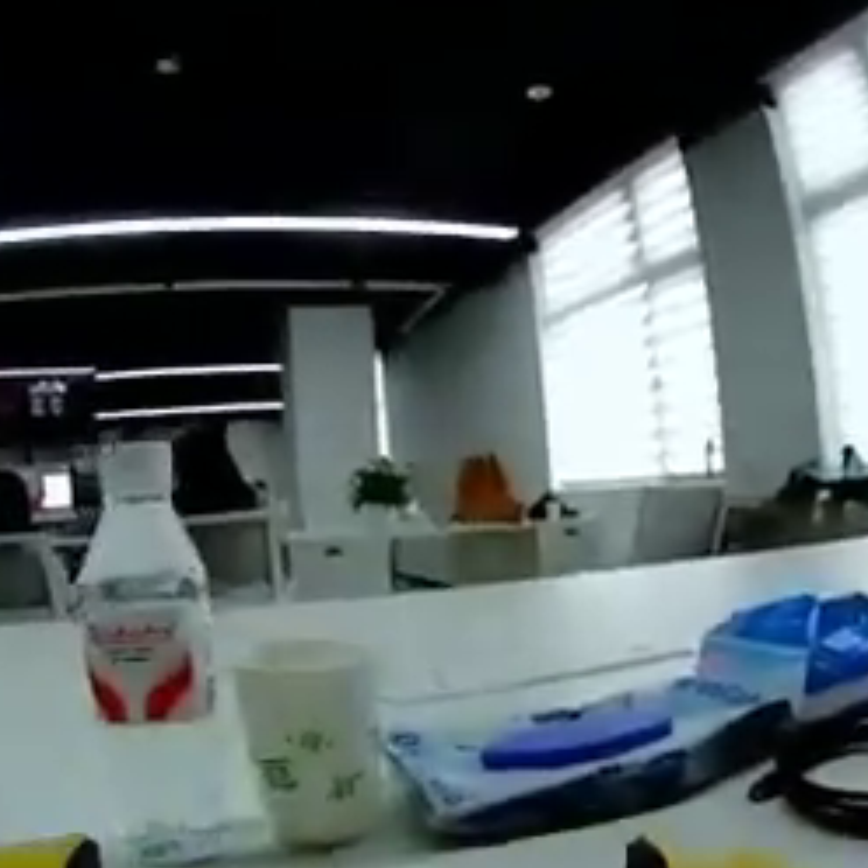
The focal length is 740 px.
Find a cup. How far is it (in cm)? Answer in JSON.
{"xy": [306, 691], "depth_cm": 30.8}
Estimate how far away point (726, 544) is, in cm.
266.4
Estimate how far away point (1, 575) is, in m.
2.575
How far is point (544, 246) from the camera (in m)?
4.806
